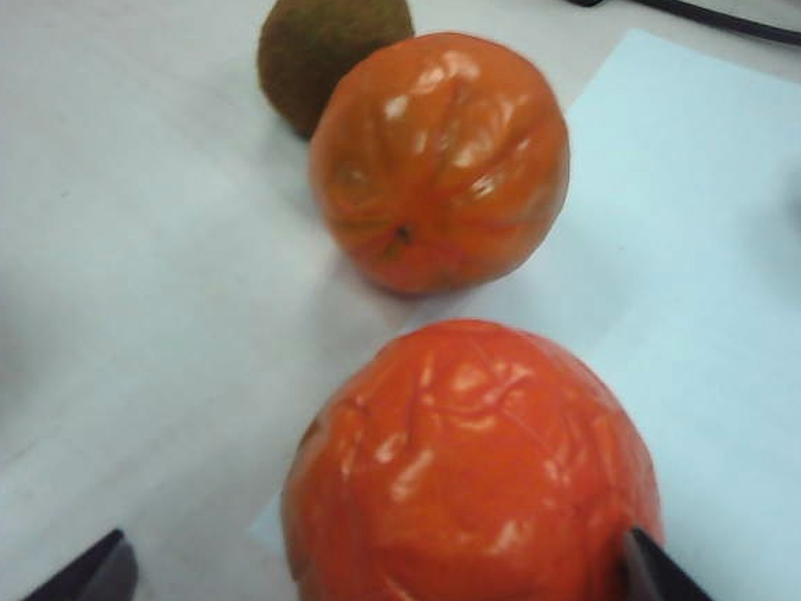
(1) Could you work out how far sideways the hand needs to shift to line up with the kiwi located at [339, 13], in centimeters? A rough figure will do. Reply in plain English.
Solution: Laterally, the kiwi located at [339, 13] lies away from the gripper tips by 3 centimeters left.
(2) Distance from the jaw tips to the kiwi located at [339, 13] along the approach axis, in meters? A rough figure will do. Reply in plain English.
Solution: For the fingertips to be even with the kiwi located at [339, 13], the arm must advance 0.18 meters.
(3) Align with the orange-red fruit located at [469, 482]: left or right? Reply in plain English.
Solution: The orange-red fruit located at [469, 482] is positioned to the gripper's right.
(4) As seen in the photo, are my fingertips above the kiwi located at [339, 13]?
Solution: No.
